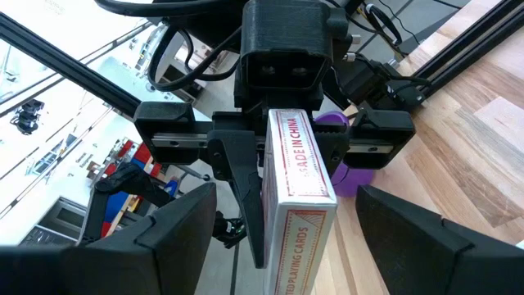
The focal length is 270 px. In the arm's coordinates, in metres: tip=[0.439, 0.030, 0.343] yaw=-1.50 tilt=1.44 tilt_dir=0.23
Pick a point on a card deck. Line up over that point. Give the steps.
Card deck: at (296, 197)
Where the gripper would land: (288, 194)
Gap right in the picture: about 0.014 m
Gap up in the picture: about -0.021 m
Picture right, in the arm's axes = (cos(yaw), sin(yaw)) = (cos(-1.50), sin(-1.50)) = (0.071, -0.997)
Picture up, in the arm's axes = (-sin(yaw), cos(yaw)) = (0.997, 0.071)
Move = gap right * picture right + gap up * picture up = 0.014 * (0.071, -0.997) + (-0.021) * (0.997, 0.071) = (-0.020, -0.015) m
New position = tip + move = (0.439, 0.030) + (-0.020, -0.015) = (0.419, 0.015) m
Length of the move = sqrt((-0.020)^2 + (-0.015)^2) = 0.025 m
Lined up already (within 0.02 m)? 0.025 >= 0.02, so no
